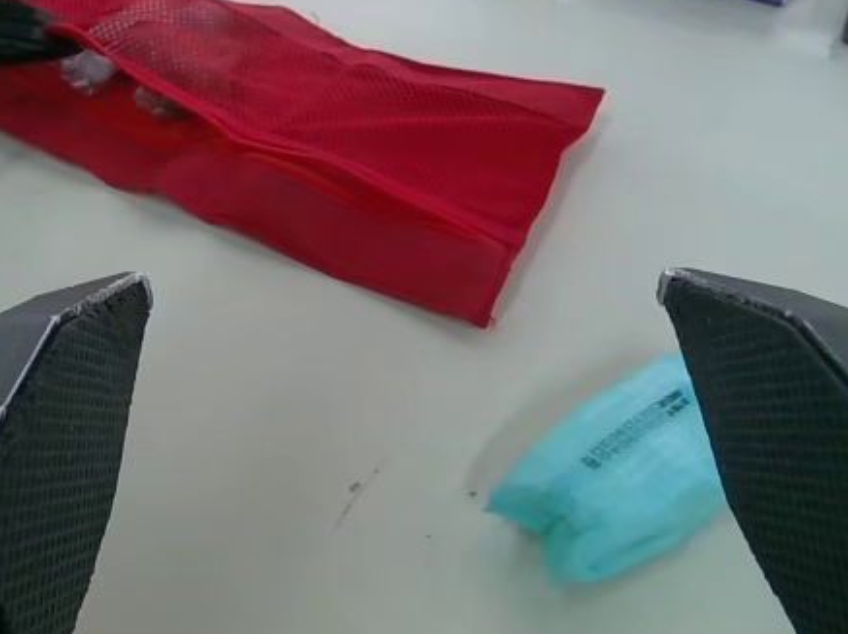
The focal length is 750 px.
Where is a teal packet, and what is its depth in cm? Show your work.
Location: (618, 487)
Opposite edges: (573, 412), (655, 555)
Size in pixels = sqrt((655 - 573)^2 + (555 - 412)^2) = 165 px
Physical size ≈ 4.8 cm
Depth = focal length * physical size / size in pixels = 750 * 4.8 / 165 = 21.8 cm
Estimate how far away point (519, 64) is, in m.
0.455
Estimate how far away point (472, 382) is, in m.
0.282
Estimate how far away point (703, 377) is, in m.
0.092
